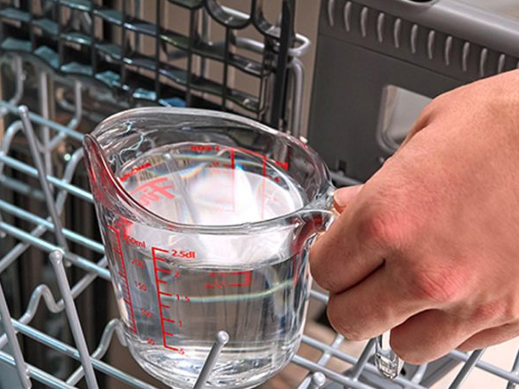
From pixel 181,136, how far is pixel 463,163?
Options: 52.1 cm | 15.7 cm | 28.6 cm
15.7 cm
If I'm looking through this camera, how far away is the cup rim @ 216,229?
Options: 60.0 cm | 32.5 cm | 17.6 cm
60.0 cm
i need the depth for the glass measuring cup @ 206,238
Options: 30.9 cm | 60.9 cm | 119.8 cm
60.9 cm
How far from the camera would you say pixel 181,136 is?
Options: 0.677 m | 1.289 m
0.677 m
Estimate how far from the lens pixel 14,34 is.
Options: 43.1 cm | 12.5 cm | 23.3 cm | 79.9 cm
79.9 cm
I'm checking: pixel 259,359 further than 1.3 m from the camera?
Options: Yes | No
No
